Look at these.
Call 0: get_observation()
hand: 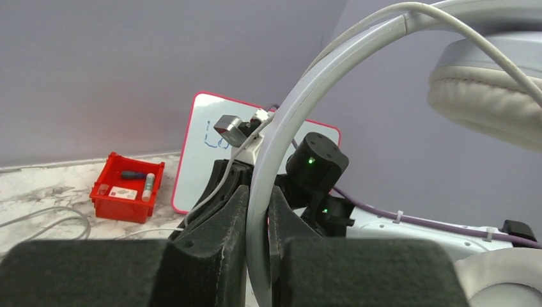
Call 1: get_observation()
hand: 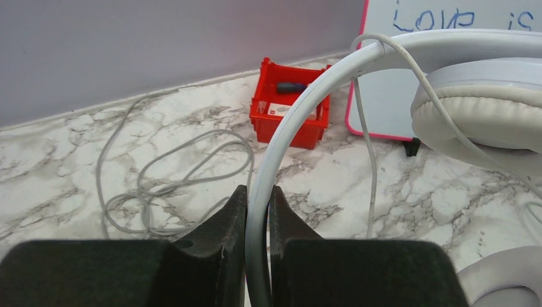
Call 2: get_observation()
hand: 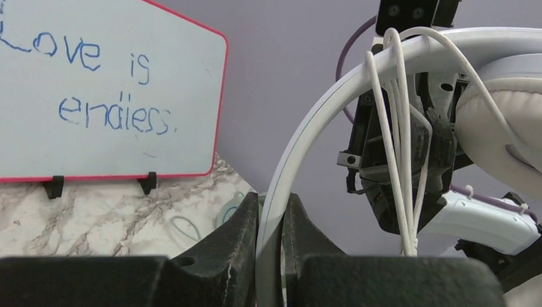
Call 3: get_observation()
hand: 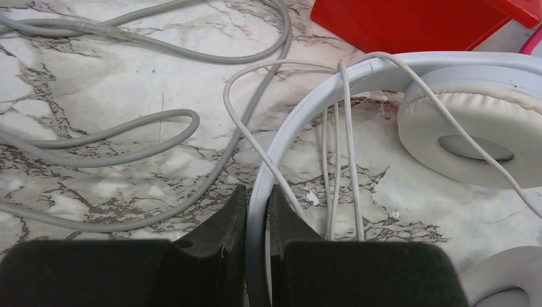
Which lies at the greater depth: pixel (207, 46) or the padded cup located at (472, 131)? pixel (207, 46)
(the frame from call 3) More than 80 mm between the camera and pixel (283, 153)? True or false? true
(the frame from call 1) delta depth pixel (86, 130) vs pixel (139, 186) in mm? 67
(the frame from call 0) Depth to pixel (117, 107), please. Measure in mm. 652
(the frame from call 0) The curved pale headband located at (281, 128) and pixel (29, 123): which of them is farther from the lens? pixel (29, 123)
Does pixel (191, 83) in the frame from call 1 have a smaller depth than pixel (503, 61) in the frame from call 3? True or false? false
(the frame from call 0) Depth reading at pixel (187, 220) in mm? 344
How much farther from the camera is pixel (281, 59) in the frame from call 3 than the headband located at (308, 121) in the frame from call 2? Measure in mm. 69
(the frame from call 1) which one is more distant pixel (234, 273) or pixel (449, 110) pixel (449, 110)
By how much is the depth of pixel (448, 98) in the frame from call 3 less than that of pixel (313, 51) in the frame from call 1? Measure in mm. 482
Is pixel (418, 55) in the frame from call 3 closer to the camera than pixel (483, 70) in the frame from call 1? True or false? false
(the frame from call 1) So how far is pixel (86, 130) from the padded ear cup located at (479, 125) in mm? 574
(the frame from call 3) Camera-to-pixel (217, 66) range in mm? 182
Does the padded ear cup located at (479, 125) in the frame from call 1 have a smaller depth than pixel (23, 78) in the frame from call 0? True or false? true
